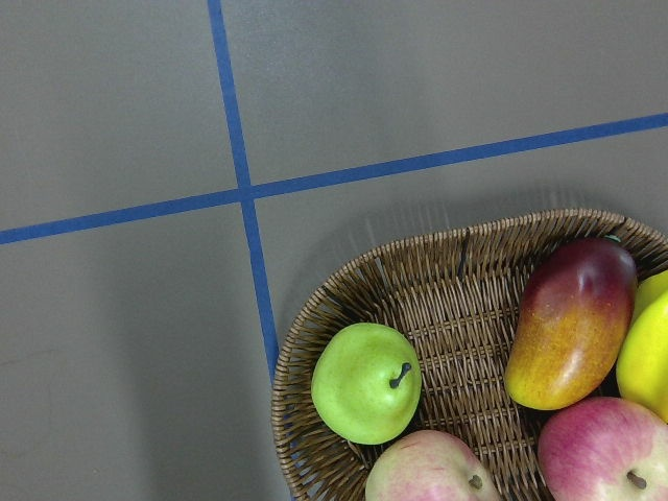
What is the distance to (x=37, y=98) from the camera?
14.31 inches

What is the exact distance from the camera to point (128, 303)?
1.184 ft

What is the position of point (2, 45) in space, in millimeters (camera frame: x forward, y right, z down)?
(364, -253, -155)

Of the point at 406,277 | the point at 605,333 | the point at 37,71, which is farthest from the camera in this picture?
the point at 37,71

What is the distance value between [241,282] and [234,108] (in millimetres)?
132

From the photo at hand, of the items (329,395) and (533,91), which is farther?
(533,91)

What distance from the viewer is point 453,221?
36.3 centimetres

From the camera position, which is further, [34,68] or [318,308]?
[34,68]

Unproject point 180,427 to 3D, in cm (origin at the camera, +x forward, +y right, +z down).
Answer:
(35.9, -11.5, 13.3)

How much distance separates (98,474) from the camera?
358 mm

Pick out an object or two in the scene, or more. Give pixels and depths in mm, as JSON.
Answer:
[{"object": "mango", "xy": [569, 324], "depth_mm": 298}, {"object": "yellow fruit", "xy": [647, 344], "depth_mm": 294}, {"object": "basket", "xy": [449, 313], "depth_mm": 351}, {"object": "green pear", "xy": [365, 381], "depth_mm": 275}]

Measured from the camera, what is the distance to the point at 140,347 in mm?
360

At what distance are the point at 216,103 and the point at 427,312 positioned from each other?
0.22m

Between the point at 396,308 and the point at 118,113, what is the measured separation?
0.836ft

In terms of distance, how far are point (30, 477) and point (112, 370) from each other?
10.1cm

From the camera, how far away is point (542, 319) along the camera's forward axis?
30.6cm

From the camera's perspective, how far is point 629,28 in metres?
0.37

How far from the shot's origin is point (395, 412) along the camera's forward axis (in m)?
0.28
